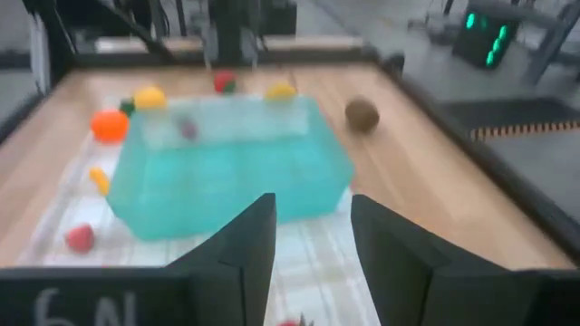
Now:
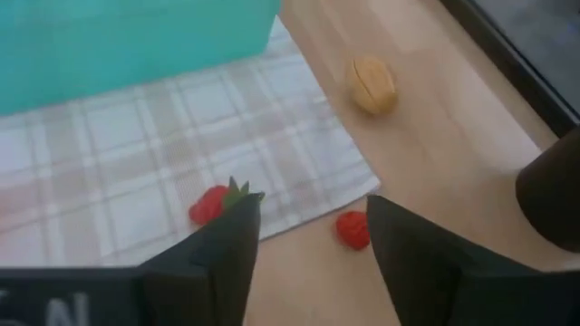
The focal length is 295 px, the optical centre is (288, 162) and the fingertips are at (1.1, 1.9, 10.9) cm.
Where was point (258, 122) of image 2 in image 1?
[325, 272]
